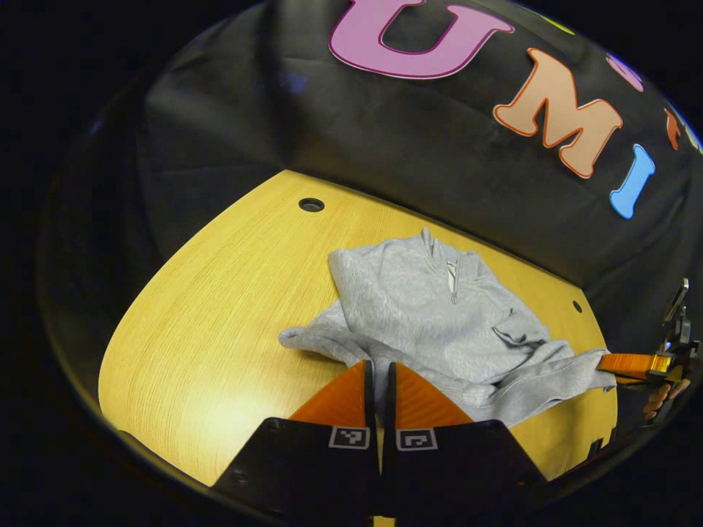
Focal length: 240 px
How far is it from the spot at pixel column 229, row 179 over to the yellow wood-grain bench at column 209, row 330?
About 41.6 cm.
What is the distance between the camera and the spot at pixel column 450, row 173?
About 41.9 cm.
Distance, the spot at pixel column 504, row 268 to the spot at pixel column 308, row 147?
About 58.1 cm.
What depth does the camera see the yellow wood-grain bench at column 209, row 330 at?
About 23.8 cm.
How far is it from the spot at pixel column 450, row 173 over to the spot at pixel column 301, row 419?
About 49.9 cm.
